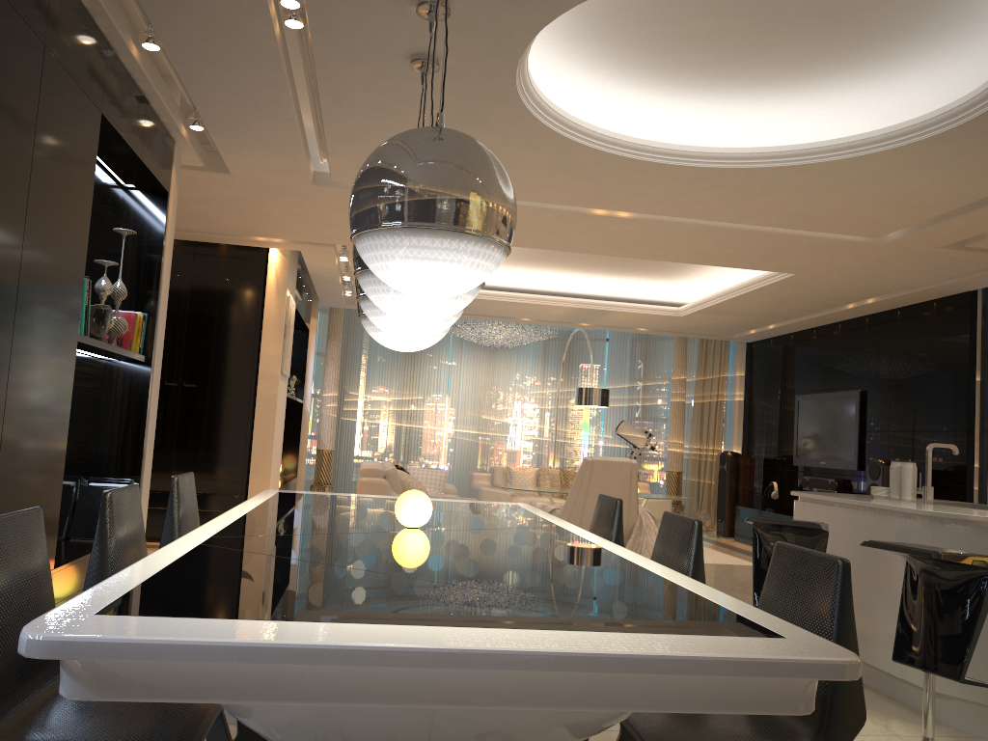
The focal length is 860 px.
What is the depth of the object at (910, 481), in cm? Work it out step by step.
Opposite edges: (910, 461), (908, 500)
Real size ≈ 20.4 cm
Apparent size = √((910 - 908)² + (500 - 461)²) = 39 px
Distance from the camera = focal length · real size / apparent size = 860 · 20.4 / 39 = 449.8 cm
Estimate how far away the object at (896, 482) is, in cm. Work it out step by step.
Opposite edges: (896, 460), (894, 499)
Real size ≈ 20.7 cm
Apparent size = √((896 - 894)² + (499 - 460)²) = 39 px
Distance from the camera = focal length · real size / apparent size = 860 · 20.7 / 39 = 456.5 cm
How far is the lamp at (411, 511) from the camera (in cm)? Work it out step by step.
Opposite edges: (414, 489), (414, 528)
Real size ≈ 13.1 cm
Apparent size = 528 - 489 = 39 px
Distance from the camera = focal length · real size / apparent size = 860 · 13.1 / 39 = 288.9 cm
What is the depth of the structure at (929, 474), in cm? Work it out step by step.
Opposite edges: (935, 442), (932, 502)
Real size ≈ 30.7 cm
Apparent size = √((935 - 932)² + (502 - 442)²) = 60 px
Distance from the camera = focal length · real size / apparent size = 860 · 30.7 / 60 = 440.0 cm
